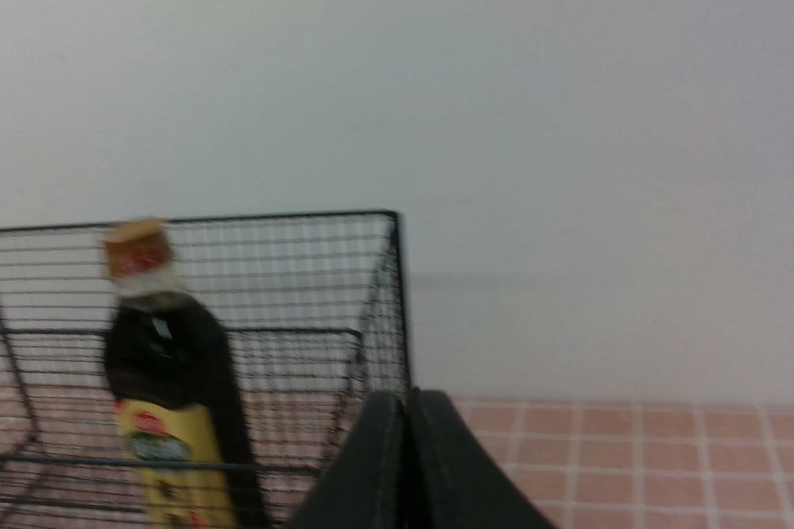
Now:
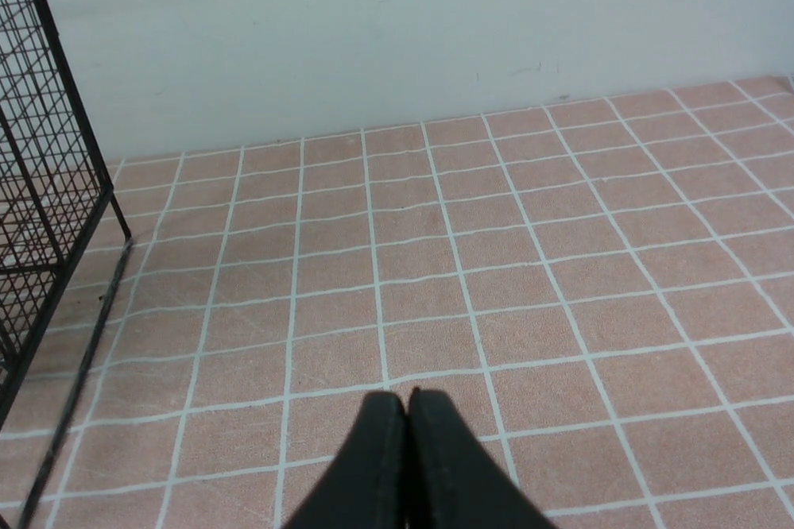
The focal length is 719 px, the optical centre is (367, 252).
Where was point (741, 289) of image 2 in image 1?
out of view
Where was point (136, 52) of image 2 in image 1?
[444, 316]
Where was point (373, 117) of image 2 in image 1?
[646, 393]
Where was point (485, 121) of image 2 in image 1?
[764, 420]
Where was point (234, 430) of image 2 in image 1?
out of view
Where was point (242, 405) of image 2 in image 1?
out of view
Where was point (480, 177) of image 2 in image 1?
[754, 490]
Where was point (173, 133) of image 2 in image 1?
[462, 379]
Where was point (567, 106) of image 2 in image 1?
out of view
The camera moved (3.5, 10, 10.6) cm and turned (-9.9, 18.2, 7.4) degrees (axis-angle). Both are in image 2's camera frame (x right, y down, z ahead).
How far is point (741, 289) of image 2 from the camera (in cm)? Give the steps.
Same point in image 1: out of view, so can't triangulate
Depth ≈ 37.3 cm
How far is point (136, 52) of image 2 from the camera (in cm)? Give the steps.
Same point in image 1: (444, 316)
Lens distortion: small
Without the rotation = (444, 316) rotated by (9.9, -18.2, -7.4) degrees = (213, 195)
Parallax in y = 195 - 52 = 143 px
Pixels from centre = 195 - 252 = -57 px
Depth = (focal length · move down - pixels from centre · move ahead) / parallax = (719 · 10 - (-57) · 10.6) / 143 = (7190 - (-604.2)) / 143 = 7794.2 / 143 = 54.5 cm
